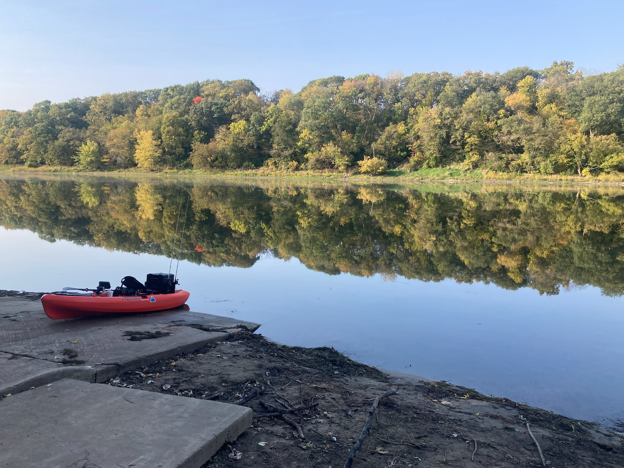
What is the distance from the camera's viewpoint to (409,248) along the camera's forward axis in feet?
44.9

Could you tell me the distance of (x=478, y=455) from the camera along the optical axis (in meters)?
3.40

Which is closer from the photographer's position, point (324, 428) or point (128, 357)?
point (324, 428)

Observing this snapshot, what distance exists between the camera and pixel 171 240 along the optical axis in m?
14.9

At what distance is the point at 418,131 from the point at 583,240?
4243 centimetres

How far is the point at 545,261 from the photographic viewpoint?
38.8 ft

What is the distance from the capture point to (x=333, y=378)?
501 cm

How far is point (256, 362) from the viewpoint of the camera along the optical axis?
528cm

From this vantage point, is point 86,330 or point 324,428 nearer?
point 324,428

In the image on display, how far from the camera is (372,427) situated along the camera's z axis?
3.71 m

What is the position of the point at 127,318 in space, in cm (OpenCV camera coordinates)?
(-325, 150, 707)

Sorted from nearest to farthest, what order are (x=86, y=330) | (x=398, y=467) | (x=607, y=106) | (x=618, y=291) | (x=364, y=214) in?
(x=398, y=467), (x=86, y=330), (x=618, y=291), (x=364, y=214), (x=607, y=106)

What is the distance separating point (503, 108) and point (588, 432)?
185ft

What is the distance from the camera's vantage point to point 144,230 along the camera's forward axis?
16446 mm

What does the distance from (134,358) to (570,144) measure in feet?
165

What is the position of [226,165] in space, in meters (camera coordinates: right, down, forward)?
(-13.31, -10.62, 62.17)

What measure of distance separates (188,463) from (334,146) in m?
54.7

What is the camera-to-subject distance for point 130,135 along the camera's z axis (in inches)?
2671

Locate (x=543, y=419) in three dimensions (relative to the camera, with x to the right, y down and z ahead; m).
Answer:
(2.44, 1.96, 4.21)

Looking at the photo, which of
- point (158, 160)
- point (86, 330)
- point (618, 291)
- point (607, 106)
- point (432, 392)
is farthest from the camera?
point (158, 160)

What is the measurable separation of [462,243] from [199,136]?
190 feet

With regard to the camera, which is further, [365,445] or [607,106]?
[607,106]

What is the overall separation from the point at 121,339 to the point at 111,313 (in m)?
1.56
